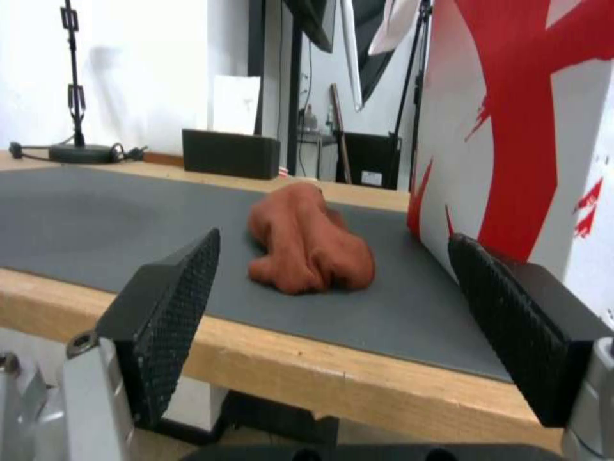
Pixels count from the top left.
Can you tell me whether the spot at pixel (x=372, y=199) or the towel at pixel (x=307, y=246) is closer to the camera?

The towel at pixel (x=307, y=246) is nearer.

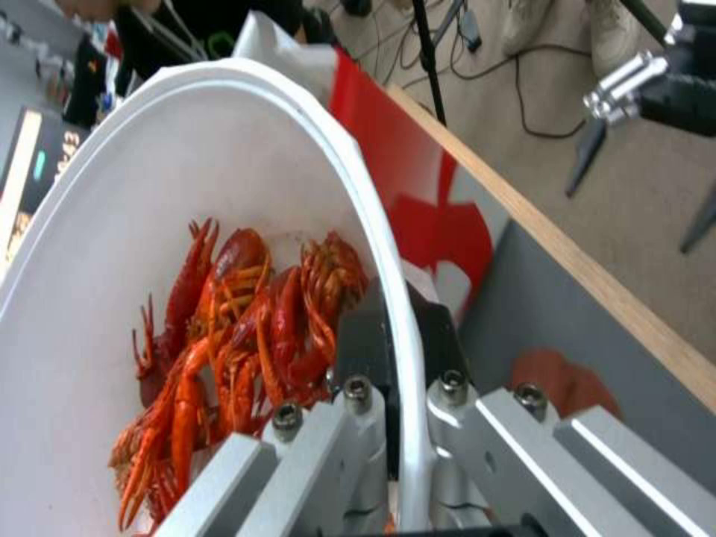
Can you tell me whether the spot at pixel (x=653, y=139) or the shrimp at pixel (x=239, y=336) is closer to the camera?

The shrimp at pixel (x=239, y=336) is nearer.

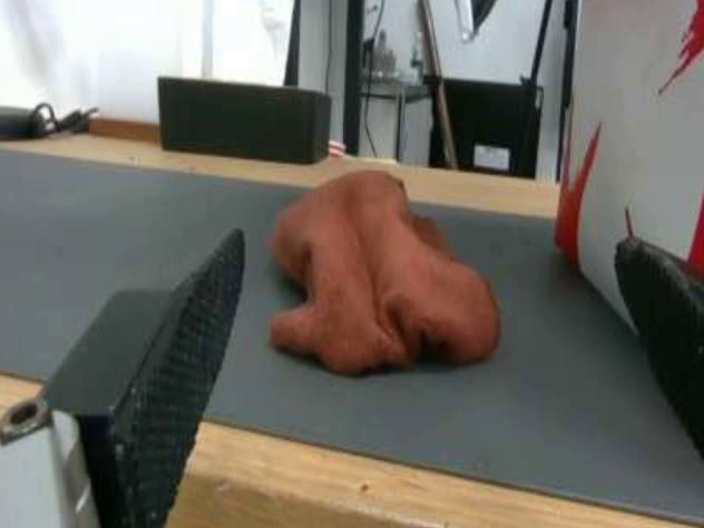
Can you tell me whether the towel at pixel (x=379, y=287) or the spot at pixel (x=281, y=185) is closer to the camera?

The towel at pixel (x=379, y=287) is nearer.

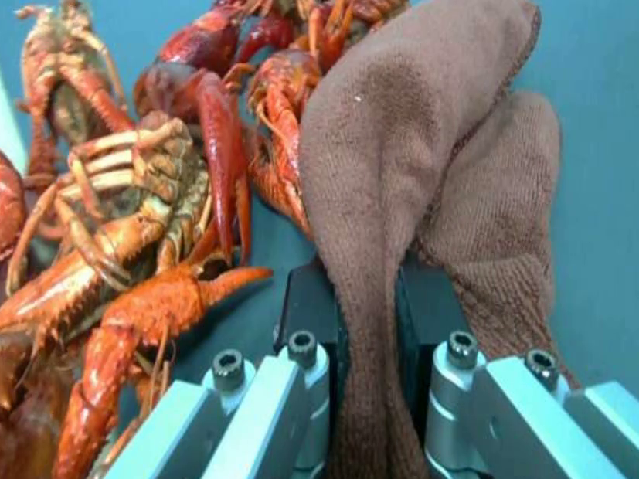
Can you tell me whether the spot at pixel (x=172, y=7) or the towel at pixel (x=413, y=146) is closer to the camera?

The towel at pixel (x=413, y=146) is nearer.

